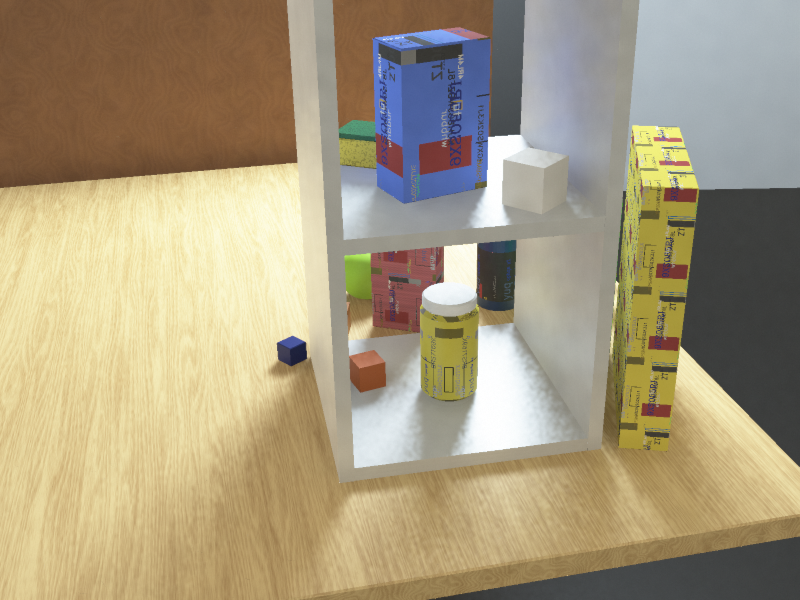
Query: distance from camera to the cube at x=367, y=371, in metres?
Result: 1.20
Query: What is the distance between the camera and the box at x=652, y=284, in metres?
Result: 1.03
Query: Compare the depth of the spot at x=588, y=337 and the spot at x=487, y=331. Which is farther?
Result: spot at x=487, y=331
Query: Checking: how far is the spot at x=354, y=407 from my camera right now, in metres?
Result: 1.18
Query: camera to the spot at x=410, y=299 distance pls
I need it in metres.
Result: 1.36
